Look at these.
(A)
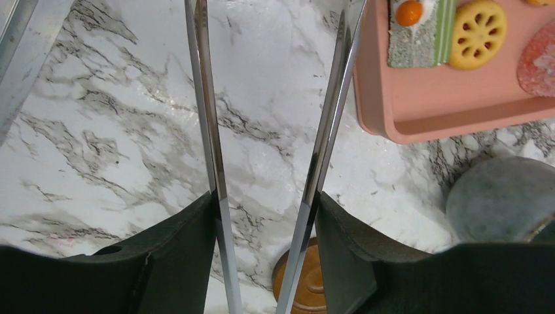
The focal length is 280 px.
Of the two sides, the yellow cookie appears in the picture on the right.
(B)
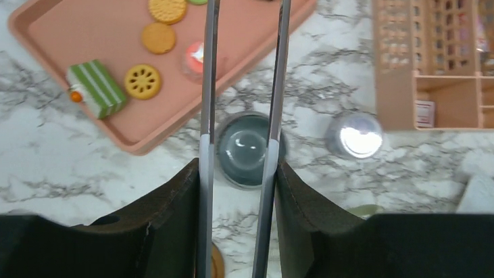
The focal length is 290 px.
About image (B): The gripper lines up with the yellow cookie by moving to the left.
